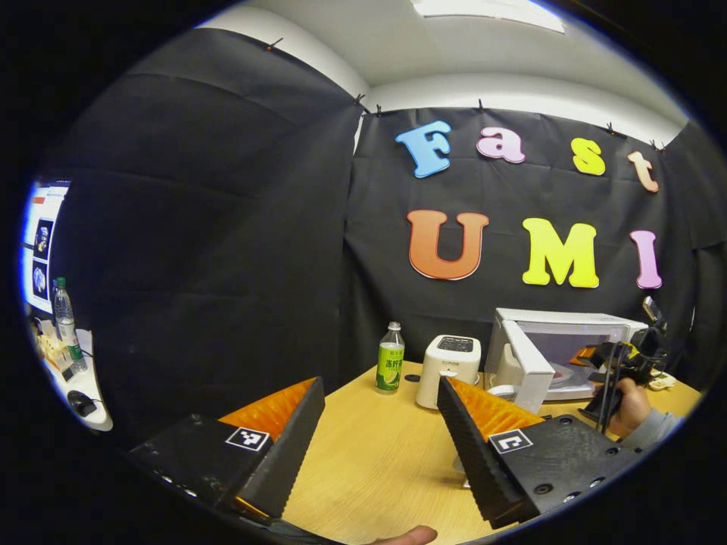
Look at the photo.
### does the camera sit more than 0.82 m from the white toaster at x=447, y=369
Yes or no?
no

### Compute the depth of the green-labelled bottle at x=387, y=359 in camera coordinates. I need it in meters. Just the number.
0.493

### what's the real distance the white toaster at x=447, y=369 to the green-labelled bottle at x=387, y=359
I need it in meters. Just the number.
0.136

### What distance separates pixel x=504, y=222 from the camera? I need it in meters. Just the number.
0.760

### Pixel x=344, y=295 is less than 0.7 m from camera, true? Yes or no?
no

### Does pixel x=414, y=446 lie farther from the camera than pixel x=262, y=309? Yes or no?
no

